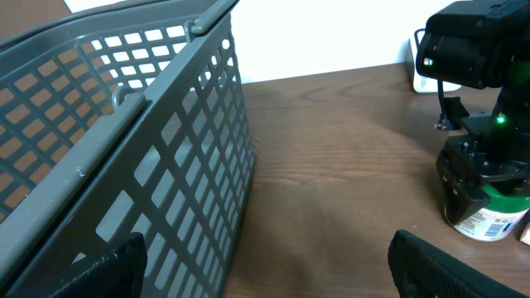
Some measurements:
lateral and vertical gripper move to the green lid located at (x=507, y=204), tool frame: Right: 23 cm, then down: 9 cm
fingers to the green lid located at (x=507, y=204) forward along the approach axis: 14 cm
